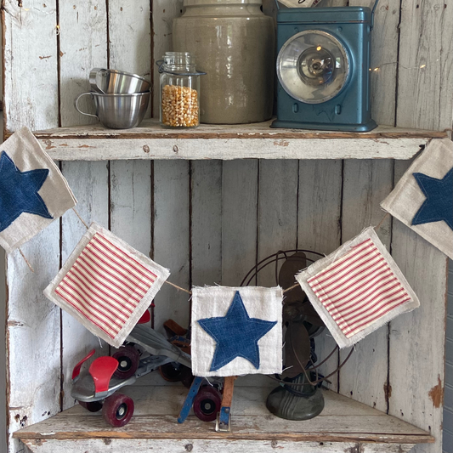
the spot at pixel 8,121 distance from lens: 1.48 metres.
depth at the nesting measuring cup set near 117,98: 1.48 metres.
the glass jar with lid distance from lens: 1.53 metres.
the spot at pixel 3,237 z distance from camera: 1.49 metres.
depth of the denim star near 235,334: 1.51 metres.
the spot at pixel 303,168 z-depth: 1.70 metres.
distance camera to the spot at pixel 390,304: 1.51 metres.
